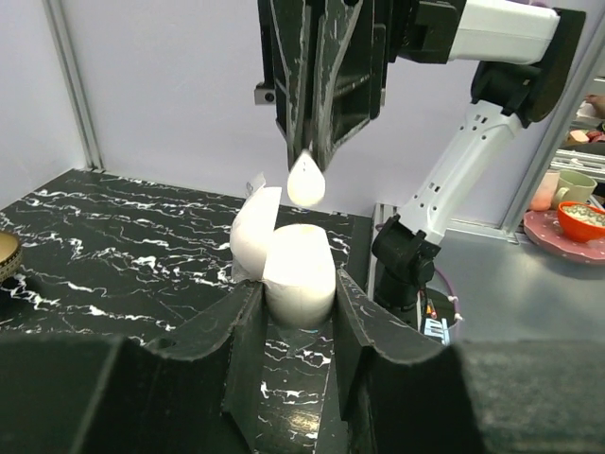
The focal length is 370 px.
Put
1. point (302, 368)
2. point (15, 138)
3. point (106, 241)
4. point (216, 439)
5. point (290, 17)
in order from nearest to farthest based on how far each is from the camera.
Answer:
point (216, 439) < point (290, 17) < point (302, 368) < point (106, 241) < point (15, 138)

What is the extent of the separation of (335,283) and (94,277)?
0.603 metres

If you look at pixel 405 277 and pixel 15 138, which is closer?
pixel 405 277

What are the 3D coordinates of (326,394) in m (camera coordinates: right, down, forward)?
(0.029, 0.212, 0.472)

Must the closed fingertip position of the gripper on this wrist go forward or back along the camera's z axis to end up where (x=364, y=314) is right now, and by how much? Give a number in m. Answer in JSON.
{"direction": "back", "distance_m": 0.052}

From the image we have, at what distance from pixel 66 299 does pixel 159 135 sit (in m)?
0.463

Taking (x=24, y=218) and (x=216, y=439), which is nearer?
(x=216, y=439)

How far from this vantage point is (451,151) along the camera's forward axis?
1.615ft

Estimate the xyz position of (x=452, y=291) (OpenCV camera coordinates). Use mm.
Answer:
(258, 107, 639)

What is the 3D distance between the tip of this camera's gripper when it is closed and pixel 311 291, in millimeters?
35

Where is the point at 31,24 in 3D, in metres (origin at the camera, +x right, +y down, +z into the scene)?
(-0.543, -0.411, 0.729)

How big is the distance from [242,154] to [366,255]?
1.250 feet

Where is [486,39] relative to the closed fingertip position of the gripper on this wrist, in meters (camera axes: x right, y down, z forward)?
(0.181, -0.206, 0.208)

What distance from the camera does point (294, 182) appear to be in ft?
0.500

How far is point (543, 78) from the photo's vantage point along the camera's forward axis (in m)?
0.423

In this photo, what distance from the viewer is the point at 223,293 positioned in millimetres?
601

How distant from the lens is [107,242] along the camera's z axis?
68.0cm

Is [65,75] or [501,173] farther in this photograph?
[65,75]

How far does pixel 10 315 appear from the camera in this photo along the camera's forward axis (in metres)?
0.530

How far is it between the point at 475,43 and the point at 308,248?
33.6 cm

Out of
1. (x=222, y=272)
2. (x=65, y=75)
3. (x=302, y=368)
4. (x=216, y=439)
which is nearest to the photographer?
(x=216, y=439)

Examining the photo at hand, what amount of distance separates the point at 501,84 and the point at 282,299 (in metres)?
0.464

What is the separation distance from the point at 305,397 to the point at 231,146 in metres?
0.595

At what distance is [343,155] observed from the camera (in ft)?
2.717

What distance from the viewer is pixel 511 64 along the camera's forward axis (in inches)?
17.23

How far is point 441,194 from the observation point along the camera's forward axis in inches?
19.49

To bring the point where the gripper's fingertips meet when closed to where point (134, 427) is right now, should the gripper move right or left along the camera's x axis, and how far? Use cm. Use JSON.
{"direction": "left", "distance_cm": 1.9}
